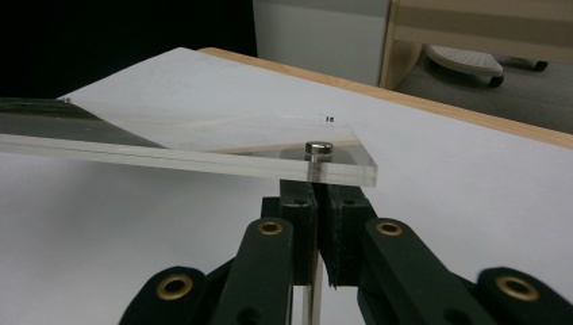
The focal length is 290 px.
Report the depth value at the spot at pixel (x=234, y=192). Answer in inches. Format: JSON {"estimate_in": 9.6}
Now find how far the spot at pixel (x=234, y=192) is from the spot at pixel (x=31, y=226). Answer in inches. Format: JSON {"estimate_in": 6.3}
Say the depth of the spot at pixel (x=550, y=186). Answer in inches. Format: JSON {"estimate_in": 8.9}
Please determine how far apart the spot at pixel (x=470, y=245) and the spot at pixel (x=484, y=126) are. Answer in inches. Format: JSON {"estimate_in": 5.8}
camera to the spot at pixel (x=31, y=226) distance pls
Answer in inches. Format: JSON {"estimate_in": 9.0}
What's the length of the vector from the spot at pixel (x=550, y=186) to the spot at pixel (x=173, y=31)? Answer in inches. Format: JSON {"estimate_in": 43.9}
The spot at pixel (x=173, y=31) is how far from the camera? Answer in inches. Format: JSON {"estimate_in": 40.6}
